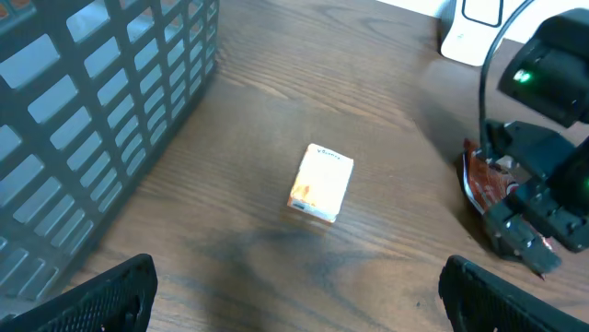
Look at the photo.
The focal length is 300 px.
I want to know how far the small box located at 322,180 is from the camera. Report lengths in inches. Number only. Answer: 12.2
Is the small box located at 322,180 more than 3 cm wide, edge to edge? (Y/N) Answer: Y
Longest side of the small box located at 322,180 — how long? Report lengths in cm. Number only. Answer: 7.3
